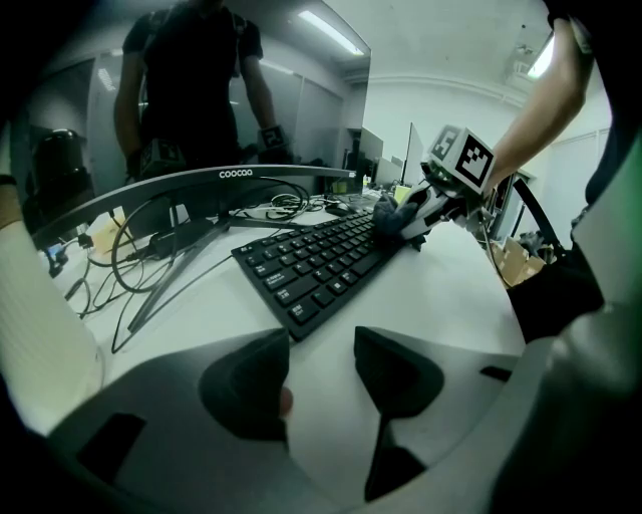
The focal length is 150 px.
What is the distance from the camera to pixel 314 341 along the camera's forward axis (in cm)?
10.8

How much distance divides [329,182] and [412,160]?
751 mm

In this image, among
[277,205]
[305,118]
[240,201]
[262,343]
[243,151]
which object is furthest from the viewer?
[277,205]

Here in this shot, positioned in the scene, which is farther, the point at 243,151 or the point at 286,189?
the point at 286,189

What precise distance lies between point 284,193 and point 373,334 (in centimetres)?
45.7

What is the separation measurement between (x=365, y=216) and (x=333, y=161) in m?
0.14

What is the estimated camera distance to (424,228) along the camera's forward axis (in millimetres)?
209

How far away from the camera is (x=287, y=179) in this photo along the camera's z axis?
16.45 inches

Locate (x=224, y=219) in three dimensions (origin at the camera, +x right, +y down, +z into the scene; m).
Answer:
(-0.169, -0.064, 0.236)

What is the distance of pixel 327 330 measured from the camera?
0.385 feet

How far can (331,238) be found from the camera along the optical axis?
0.723 feet

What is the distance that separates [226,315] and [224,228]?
0.17m

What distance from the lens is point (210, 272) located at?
6.32 inches

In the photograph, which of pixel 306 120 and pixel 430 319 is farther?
pixel 306 120

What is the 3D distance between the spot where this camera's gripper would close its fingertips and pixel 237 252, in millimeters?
111

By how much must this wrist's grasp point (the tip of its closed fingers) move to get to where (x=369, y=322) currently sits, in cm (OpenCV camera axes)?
(3.6, 0.7, 1.6)

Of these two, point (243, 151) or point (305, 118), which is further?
point (305, 118)

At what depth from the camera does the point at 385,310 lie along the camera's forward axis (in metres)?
0.14

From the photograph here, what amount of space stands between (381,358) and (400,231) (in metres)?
0.22

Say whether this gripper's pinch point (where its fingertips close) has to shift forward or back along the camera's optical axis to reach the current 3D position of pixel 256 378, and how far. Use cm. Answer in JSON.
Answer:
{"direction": "back", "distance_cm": 5.7}

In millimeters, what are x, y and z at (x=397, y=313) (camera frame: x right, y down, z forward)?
(77, 58, 137)

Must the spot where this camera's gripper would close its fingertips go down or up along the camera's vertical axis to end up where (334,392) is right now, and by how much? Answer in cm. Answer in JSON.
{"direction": "down", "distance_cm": 3.3}

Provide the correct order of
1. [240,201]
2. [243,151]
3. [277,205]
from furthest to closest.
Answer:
[277,205] → [240,201] → [243,151]

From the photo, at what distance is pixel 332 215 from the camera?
1.318ft

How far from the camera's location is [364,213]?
356 millimetres

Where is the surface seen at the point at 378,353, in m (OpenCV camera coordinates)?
(0.029, 0.050, 0.066)

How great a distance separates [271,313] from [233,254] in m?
0.07
